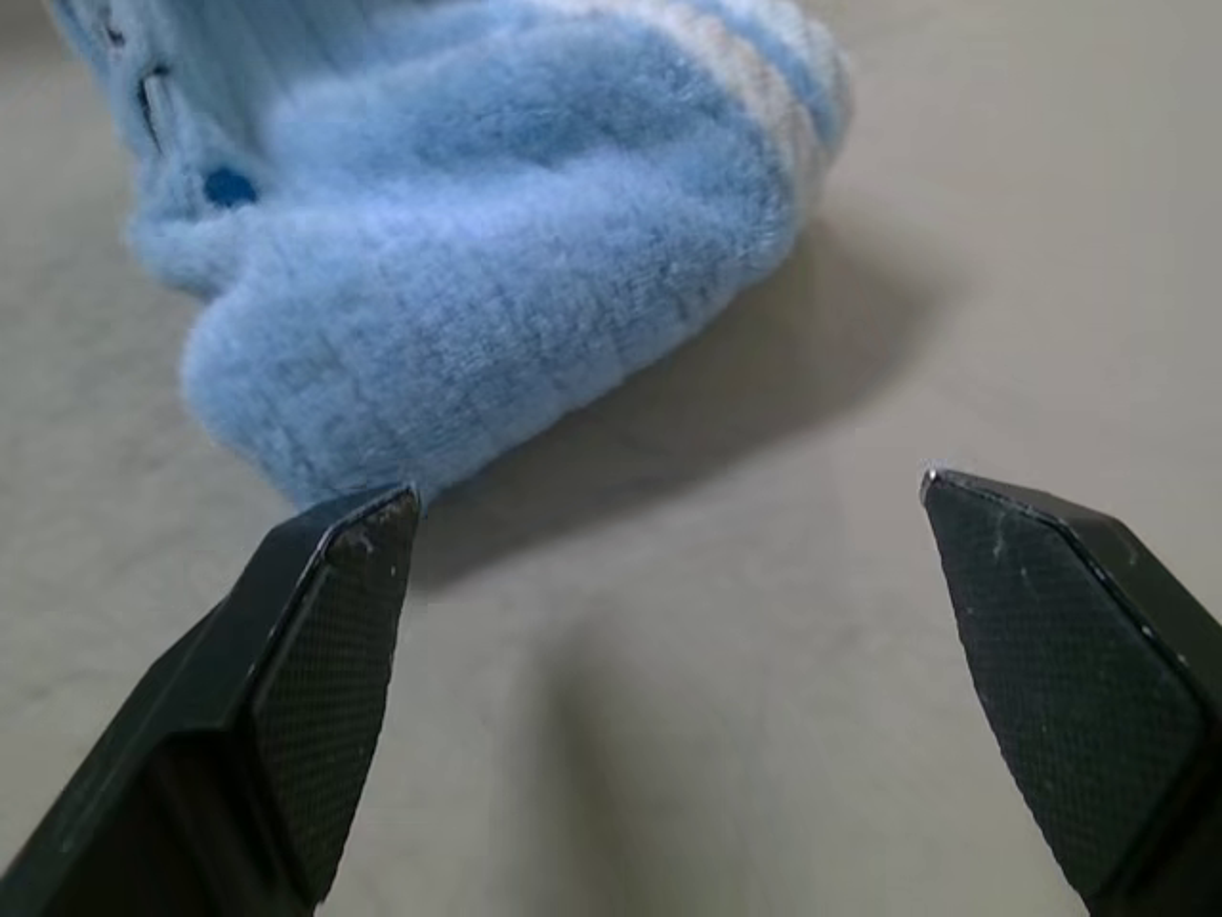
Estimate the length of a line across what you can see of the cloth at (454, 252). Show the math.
Real span ~ 11.2 cm
Opposite edges: (138, 252), (785, 252)
Span in the image = 785 - 138 = 647 px
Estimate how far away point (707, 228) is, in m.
0.123
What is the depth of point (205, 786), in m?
0.057
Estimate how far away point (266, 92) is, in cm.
15.1
